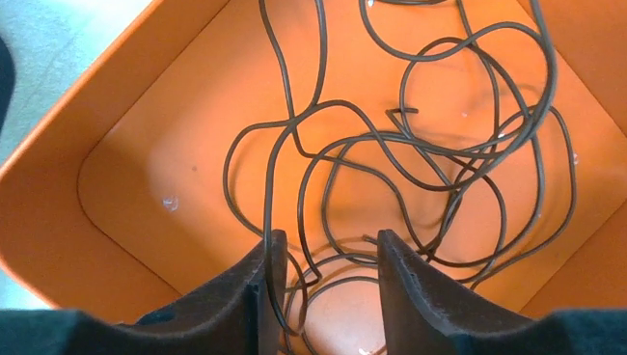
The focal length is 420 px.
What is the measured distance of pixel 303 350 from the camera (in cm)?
18.4

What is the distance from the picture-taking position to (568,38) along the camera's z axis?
162 mm

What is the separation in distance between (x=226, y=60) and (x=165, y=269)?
8.8cm

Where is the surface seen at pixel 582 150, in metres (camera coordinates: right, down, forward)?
(0.120, -0.012, 0.181)

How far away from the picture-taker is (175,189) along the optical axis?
0.169m

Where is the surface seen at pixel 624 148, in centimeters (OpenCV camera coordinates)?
(14.1, -1.4, 18.2)

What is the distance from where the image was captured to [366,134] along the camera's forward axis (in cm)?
17.2

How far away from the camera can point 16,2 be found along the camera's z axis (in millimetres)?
158

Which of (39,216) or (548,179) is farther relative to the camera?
(548,179)

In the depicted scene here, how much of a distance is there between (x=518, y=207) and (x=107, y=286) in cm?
16.8

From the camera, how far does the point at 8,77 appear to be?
15.8cm

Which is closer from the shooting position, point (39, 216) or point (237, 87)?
point (39, 216)

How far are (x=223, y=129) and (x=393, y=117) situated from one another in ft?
0.224

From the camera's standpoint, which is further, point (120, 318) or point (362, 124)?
point (362, 124)

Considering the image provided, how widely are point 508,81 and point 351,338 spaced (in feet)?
0.422

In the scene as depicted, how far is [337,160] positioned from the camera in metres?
0.172

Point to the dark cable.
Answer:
(421,139)

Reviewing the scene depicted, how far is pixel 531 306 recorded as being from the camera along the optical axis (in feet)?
0.607

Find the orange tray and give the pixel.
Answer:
[44, 197]
